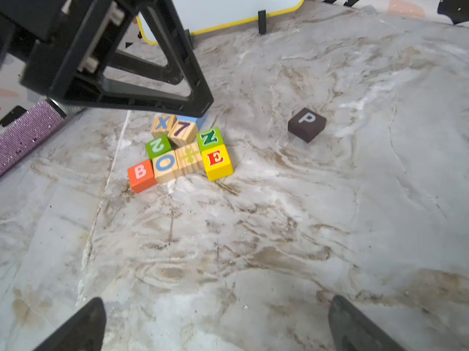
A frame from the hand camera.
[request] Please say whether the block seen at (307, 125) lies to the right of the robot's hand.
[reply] yes
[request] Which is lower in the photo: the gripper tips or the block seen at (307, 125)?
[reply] the gripper tips
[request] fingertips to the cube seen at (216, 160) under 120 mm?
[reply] no
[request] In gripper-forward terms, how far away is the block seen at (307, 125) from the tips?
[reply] 0.188 m
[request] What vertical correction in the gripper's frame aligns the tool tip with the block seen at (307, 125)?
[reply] up 0.026 m
